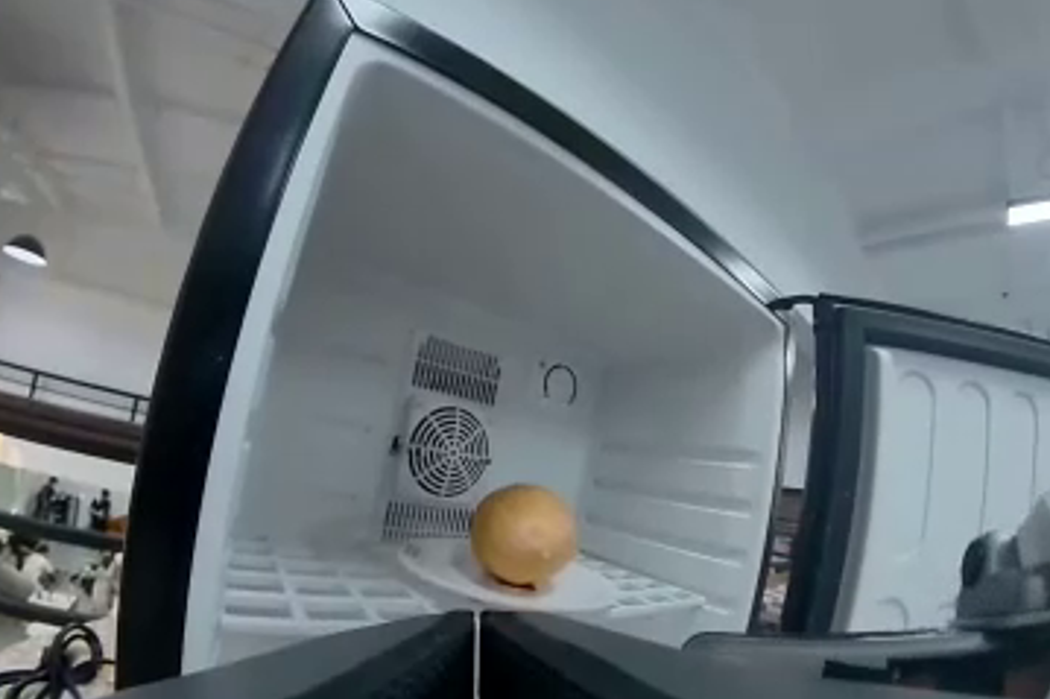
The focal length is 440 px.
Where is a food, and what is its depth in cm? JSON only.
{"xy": [525, 524], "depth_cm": 26.6}
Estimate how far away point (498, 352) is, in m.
0.43
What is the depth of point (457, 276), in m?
0.34
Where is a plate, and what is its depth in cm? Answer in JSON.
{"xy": [454, 577], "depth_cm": 26.3}
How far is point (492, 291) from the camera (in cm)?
35.8
